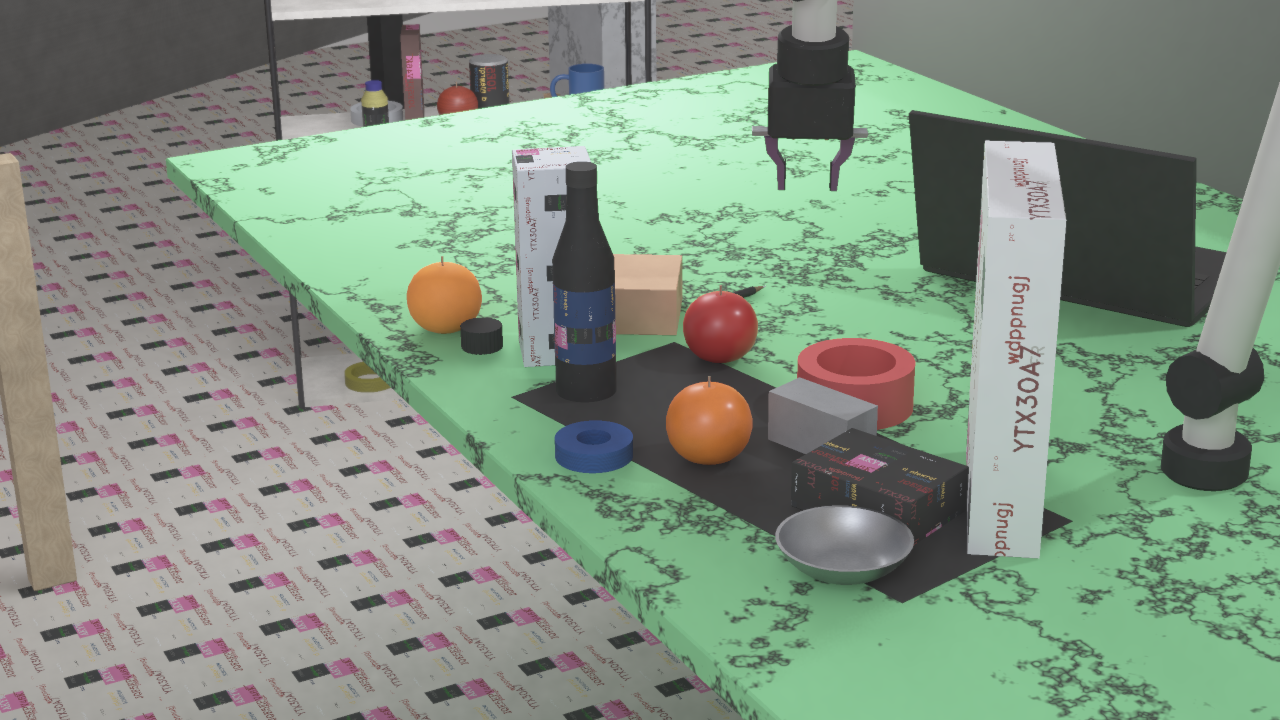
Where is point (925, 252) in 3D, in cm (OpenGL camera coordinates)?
(32.2, 12.1, -224.8)

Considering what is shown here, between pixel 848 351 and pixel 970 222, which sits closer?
pixel 848 351

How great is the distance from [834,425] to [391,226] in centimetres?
81.7

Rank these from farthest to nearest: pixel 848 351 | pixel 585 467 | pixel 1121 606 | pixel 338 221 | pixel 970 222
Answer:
1. pixel 338 221
2. pixel 970 222
3. pixel 848 351
4. pixel 585 467
5. pixel 1121 606

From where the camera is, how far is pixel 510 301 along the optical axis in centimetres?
219.3

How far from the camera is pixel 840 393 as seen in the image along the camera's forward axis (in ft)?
6.03

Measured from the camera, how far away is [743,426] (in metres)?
1.79

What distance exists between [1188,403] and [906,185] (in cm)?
85.5

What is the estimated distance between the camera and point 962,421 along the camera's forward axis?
1.90 m

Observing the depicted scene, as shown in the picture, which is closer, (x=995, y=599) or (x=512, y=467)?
(x=995, y=599)

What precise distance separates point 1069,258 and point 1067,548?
0.55m

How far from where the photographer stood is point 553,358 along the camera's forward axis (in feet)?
6.65

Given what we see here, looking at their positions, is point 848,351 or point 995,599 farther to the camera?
point 848,351

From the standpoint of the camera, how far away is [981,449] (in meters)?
1.62

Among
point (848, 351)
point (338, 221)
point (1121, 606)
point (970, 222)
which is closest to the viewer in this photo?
point (1121, 606)

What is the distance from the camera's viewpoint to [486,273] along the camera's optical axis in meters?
2.27

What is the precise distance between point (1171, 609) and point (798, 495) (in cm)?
33.2

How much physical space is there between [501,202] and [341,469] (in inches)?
48.46

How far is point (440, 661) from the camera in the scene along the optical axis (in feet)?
9.87

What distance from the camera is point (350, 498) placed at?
3503 millimetres

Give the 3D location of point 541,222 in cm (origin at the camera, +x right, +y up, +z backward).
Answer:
(-9.7, 13.6, -196.7)

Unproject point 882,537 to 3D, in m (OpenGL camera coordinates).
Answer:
(0.201, -0.147, -1.658)

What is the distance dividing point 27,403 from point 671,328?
4.613 ft
